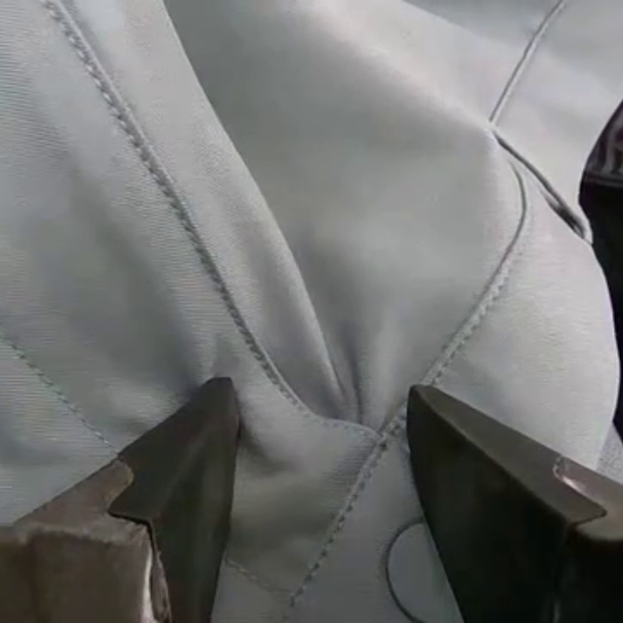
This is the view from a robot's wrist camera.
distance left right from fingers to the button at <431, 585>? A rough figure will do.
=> right: 2 cm
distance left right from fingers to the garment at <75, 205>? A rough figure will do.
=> left: 4 cm
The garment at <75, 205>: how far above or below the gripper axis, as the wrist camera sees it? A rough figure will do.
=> up: 4 cm
